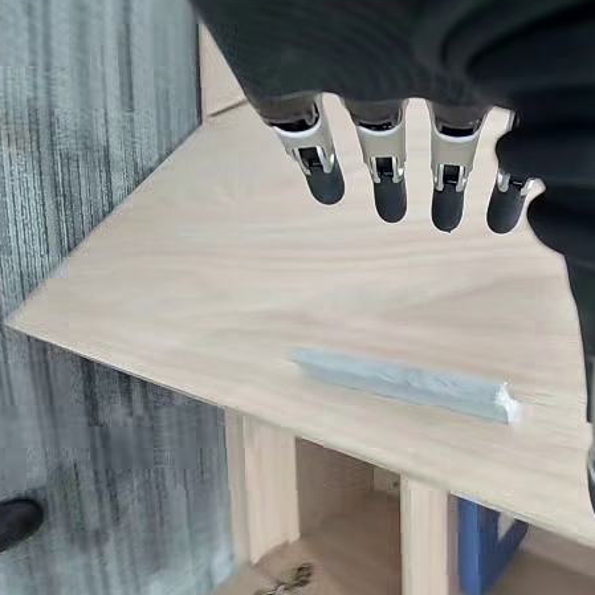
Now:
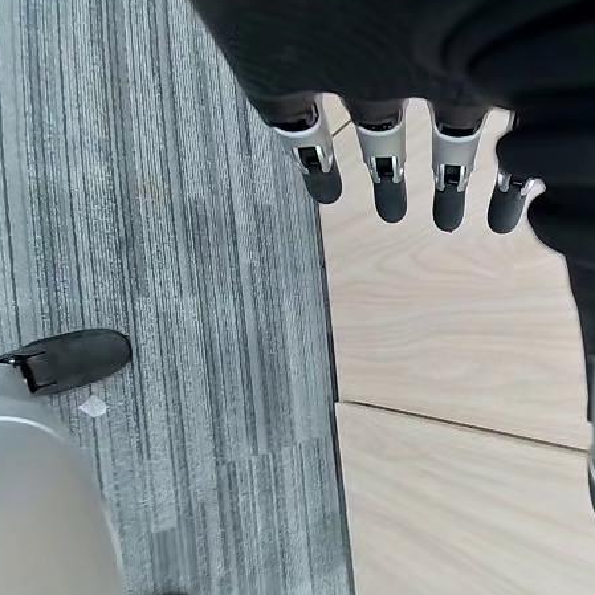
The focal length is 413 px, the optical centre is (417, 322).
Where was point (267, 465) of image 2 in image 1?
[143, 428]
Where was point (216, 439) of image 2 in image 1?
[89, 404]
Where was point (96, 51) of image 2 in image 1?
out of view
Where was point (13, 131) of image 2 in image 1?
out of view
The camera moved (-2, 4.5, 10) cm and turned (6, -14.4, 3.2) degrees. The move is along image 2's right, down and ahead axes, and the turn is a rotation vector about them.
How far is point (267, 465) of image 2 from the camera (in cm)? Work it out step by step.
Same point in image 1: (143, 428)
Lens distortion: small
With the camera's turn undone = (143, 428) rotated by (-6, 14.4, -3.2) degrees = (274, 471)
Parallax in x = 274 - 267 = 7 px, too small to triangulate
Depth: about 66.5 cm
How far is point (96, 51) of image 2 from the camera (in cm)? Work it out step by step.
Same point in image 1: out of view, so can't triangulate
Depth: about 54.8 cm
